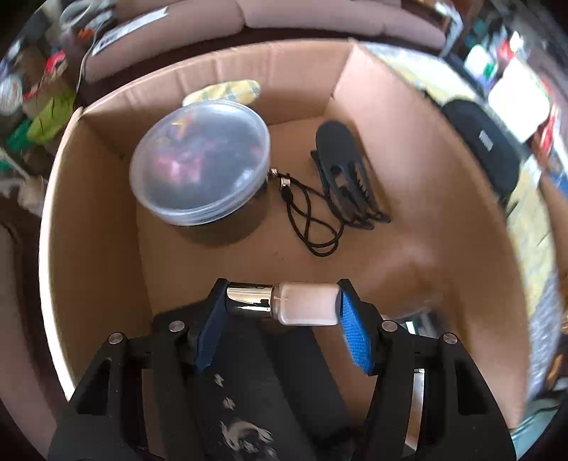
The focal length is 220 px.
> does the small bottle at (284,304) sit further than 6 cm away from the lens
Yes.
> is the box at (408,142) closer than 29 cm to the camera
Yes.
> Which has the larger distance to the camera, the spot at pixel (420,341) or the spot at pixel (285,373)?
spot at pixel (285,373)
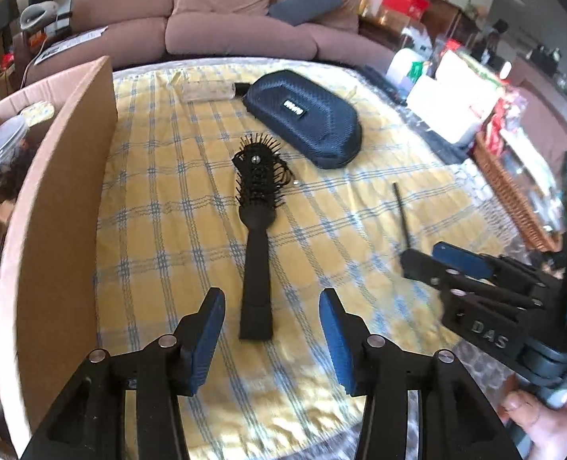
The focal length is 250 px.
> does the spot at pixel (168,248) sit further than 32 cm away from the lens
No.
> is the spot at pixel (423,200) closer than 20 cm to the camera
No.
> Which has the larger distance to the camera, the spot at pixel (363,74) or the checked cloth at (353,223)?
spot at pixel (363,74)
